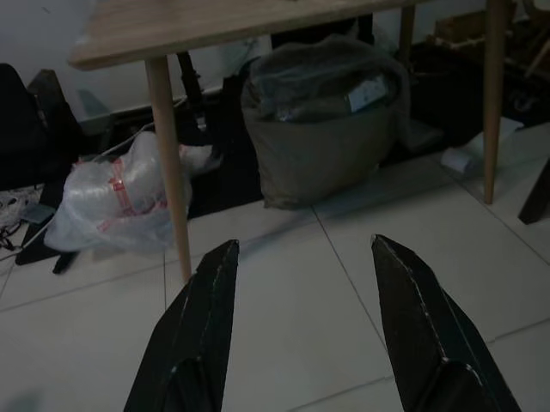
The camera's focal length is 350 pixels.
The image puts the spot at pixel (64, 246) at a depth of one hundred two centimetres.
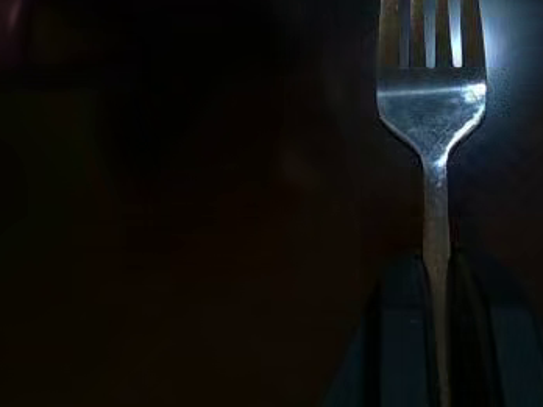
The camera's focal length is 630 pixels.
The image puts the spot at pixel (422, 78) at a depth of thirteen centimetres.
